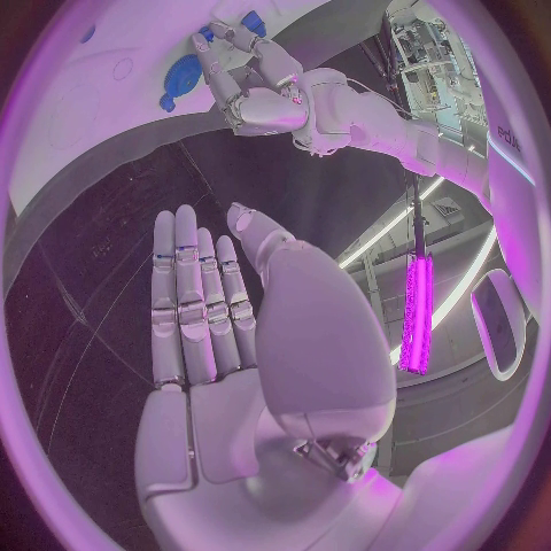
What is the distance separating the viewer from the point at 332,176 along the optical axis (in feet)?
2.77

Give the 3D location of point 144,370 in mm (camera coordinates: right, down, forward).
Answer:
(-613, 369, 542)

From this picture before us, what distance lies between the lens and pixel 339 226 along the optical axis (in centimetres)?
108.1

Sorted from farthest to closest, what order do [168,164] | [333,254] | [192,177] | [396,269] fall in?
[396,269]
[333,254]
[192,177]
[168,164]

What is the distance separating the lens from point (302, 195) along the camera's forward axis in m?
0.91

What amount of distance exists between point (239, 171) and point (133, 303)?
775 mm

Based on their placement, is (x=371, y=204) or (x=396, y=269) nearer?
(x=371, y=204)

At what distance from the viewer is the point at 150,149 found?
217 millimetres

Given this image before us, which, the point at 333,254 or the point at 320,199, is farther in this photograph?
the point at 333,254

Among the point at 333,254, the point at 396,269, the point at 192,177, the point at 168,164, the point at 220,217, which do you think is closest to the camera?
the point at 168,164

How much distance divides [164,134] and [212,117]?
0.17 m

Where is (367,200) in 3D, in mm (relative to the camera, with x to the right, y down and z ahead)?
(721, -444, 965)

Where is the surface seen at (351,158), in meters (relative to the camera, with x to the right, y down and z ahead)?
(0.504, -0.578, 0.781)

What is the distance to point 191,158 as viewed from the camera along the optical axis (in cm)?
72.5

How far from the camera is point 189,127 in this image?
0.917 ft

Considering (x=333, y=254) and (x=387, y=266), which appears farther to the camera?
(x=387, y=266)

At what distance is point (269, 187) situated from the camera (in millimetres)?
861

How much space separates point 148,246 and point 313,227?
1.03 metres

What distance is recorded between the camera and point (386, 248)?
8.380ft

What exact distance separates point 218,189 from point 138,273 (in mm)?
591

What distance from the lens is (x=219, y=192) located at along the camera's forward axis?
0.87 meters

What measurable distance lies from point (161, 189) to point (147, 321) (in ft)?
1.76

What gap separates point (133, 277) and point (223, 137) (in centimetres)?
71.5
